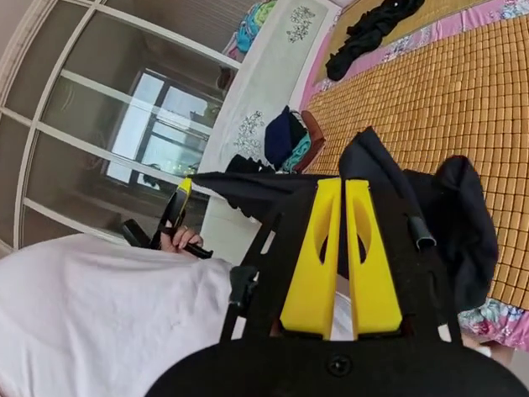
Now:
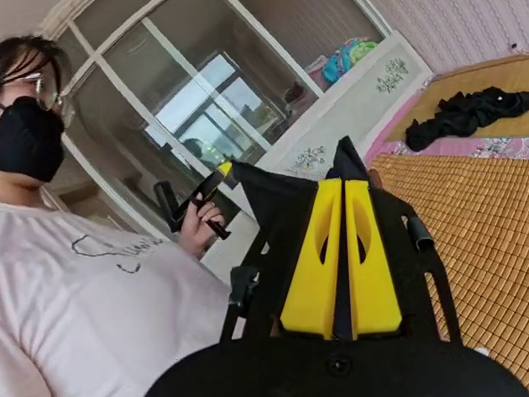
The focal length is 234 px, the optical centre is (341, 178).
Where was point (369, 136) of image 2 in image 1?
[298, 85]
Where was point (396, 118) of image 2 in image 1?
[318, 59]
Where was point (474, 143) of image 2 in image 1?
[382, 51]
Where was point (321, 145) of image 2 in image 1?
[256, 111]
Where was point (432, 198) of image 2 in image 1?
[358, 112]
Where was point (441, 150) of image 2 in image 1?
[357, 70]
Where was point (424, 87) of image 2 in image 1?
[335, 23]
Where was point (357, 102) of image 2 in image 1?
[275, 59]
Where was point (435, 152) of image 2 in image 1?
[353, 74]
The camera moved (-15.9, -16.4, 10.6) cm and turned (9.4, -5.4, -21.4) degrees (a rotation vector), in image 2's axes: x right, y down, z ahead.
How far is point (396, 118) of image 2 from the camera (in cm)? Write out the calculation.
Match in image 1: (318, 59)
Lens distortion: too large to triangulate
Estimated depth ≈ 185.6 cm
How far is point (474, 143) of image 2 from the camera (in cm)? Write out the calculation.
Match in image 1: (382, 51)
Lens distortion: too large to triangulate
Estimated depth ≈ 110.4 cm
